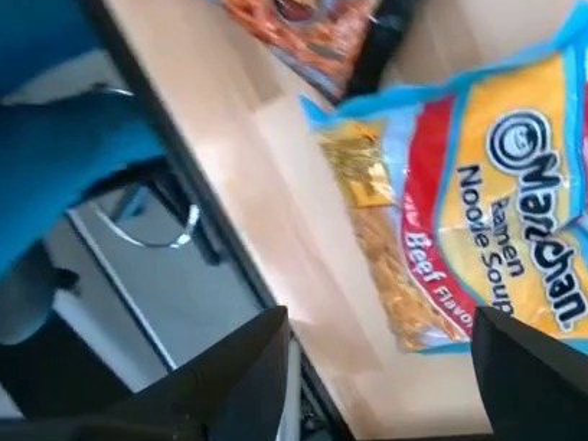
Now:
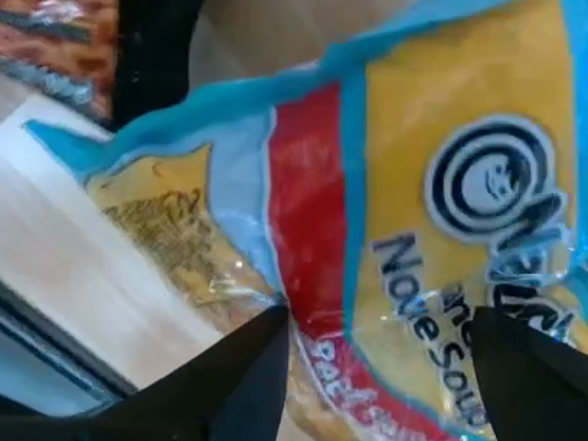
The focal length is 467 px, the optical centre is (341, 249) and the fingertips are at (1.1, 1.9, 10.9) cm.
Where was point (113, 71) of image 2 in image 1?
[349, 76]
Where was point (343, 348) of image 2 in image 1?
[431, 240]
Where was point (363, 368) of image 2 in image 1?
[440, 256]
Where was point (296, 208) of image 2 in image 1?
[425, 147]
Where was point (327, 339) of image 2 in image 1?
[422, 232]
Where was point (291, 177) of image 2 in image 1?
[423, 134]
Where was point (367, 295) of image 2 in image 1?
[449, 201]
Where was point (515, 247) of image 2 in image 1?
[532, 181]
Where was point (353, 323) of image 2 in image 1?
[439, 223]
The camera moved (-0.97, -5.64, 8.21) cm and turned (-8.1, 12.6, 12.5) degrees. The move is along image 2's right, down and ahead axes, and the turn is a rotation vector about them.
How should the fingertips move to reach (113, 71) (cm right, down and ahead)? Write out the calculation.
In image 1: (349, 76)
Lens distortion: small
Without the rotation = (349, 76) rotated by (8.1, -12.6, -12.5) degrees = (193, 4)
Shift in x = 193 − 113 = 80 px
Pixels from centre = 193 − 341 = -148 px
Depth = (focal length × move right − pixels from centre × move ahead) ÷ shift = (467 × (-0.97) − (-148) × 8.21) ÷ 80 = (-452.99 − (-1215.08)) ÷ 80 = 762.09 ÷ 80 = 9.5 cm
Right of the camera = (x − centre x) × depth ÷ focal length = (113 − 341) × 9.5 ÷ 467 = -4.6 cm
Down from the camera = (y − centre y) × depth ÷ focal length = (71 − 249) × 9.5 ÷ 467 = -3.6 cm
From the fingertips = (right, down, depth) − fingertips = (-4.6, -3.6, 9.5) − (1.1, 1.9, 10.9) = (-5.7, -5.5, -1.4) cm
If I closed now, would that point be between the fingertips? no
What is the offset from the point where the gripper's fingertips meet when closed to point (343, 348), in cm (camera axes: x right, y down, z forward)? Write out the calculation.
In image 1: (431, 240)
Lens distortion: small
Without the rotation = (431, 240) rotated by (8.1, -12.6, -12.5) degrees = (317, 166)
Shift in y = 166 − 348 = -182 px
Pixels from centre = 166 − 249 = -83 px
Depth = (focal length × move down − pixels from centre × move ahead) ÷ shift = (467 × (-5.64) − (-83) × 8.21) ÷ (-182) = (-2633.88 − (-681.43)) ÷ (-182) = -1952.45 ÷ (-182) = 10.7 cm
Right of the camera = (x − centre x) × depth ÷ focal length = (343 − 341) × 10.7 ÷ 467 = 0.0 cm
Down from the camera = (y − centre y) × depth ÷ focal length = (348 − 249) × 10.7 ÷ 467 = 2.3 cm
From the fingertips = (right, down, depth) − fingertips = (0.0, 2.3, 10.7) − (1.1, 1.9, 10.9) = (-1.1, 0.4, -0.2) cm
If I closed now, would that point be between the fingertips? yes
